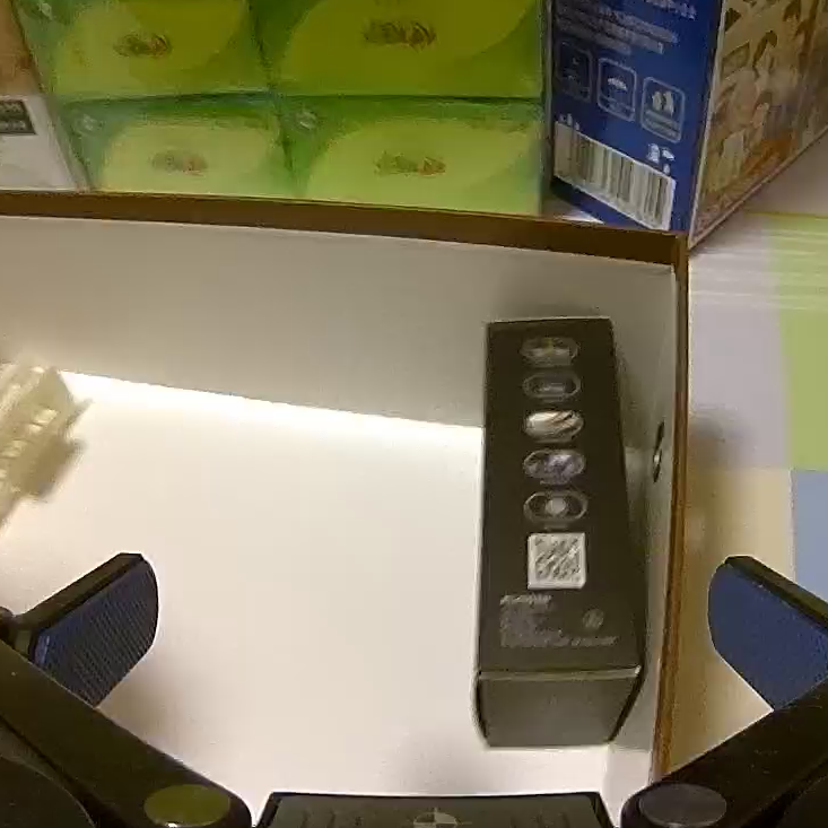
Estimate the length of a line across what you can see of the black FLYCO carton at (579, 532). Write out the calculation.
Real span ≈ 4.3 cm
Endpoints: (483, 531), (632, 534)
Apparent span = √((632 − 483)² + (534 − 531)²) = 149 px
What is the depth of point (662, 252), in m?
0.264
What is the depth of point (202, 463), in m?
0.356
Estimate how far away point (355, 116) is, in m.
0.408
